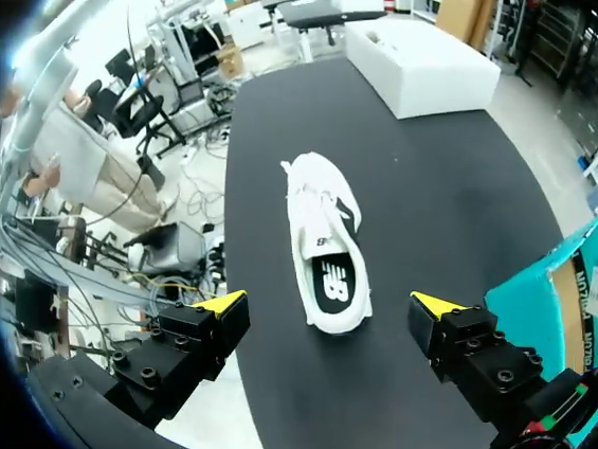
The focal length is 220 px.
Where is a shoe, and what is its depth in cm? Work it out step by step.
Pixel: (324, 215)
Edges: (291, 247), (355, 239)
Size in the image = √((355 - 291)² + (247 - 239)²) = 64 px
Real size ≈ 7.9 cm
Depth = focal length × real size / size in the image = 220 × 7.9 / 64 = 27.2 cm
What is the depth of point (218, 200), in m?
1.356
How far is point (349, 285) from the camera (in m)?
0.291
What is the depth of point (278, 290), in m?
0.332
